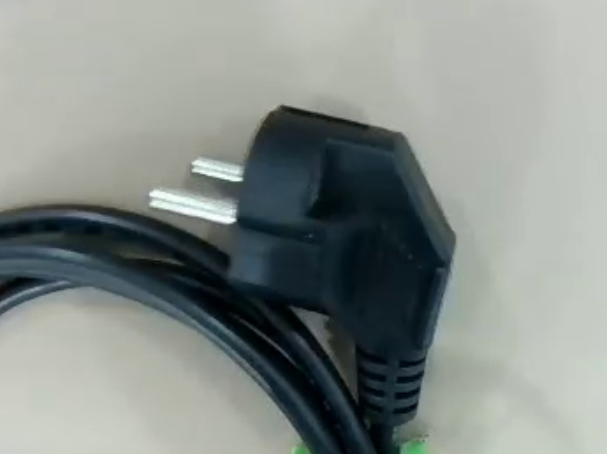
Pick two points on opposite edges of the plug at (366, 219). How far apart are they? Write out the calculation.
Actual span ~ 3.4 cm
Edge pixels: (284, 302), (420, 166)
Span in pixels = sqrt((420 - 284)**2 + (302 - 166)**2) = 192 px
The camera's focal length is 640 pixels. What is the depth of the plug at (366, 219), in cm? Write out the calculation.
Depth = focal length * actual span / span in pixels = 640 * 3.4 / 192 = 11.3 cm
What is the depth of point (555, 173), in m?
0.130
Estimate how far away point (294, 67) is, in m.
0.122
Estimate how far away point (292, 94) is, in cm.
12.4
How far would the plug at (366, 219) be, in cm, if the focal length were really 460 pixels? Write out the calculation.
Depth = focal length * actual span / span in pixels = 460 * 3.4 / 192 = 8.1 cm
